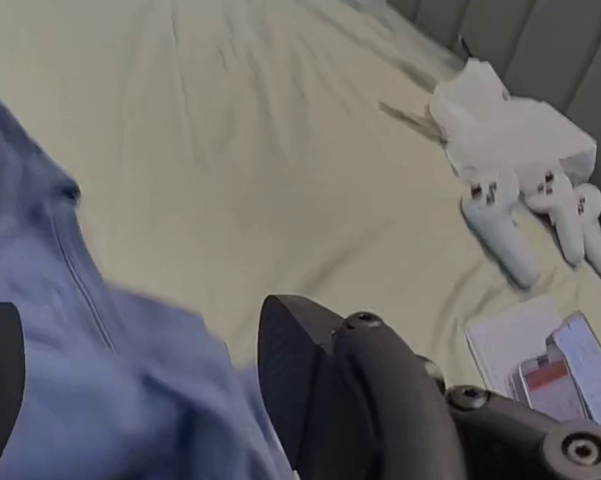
**Question:** Depth estimate for the surface at (x=318, y=269), please.
**Answer:** ~33.4 centimetres

**Question:** Depth estimate for the surface at (x=185, y=202), please.
**Answer:** ~32.7 centimetres

**Question:** Depth estimate for the surface at (x=243, y=109), please.
**Answer:** ~44.3 centimetres

